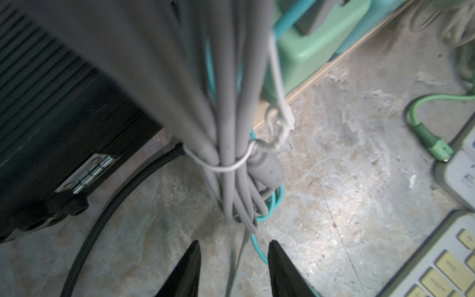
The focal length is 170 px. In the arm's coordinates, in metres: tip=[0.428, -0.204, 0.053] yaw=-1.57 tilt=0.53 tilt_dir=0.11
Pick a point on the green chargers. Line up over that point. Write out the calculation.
Green chargers: pixel (308, 52)
Spot straight below the gripper: (237, 219)
Error right in the image ≈ 0.031 m
Error up in the image ≈ 0.085 m
Image right, in the arm's axes = (cos(yaw), sin(yaw)) = (cos(-1.57), sin(-1.57)) = (0.001, -1.000)
Image up, in the arm's axes = (-sin(yaw), cos(yaw)) = (1.000, 0.001)
Move = error right · image right + error up · image up = 0.031 · (0.001, -1.000) + 0.085 · (1.000, 0.001) = (0.085, -0.031) m
Target = tip + move = (0.428, -0.204) + (0.085, -0.031) = (0.513, -0.235) m
Distance to move = √(0.085² + (-0.031)²) = 0.090 m
Lined up to begin with (within 0.02 m)? 0.090 ≥ 0.02, so no
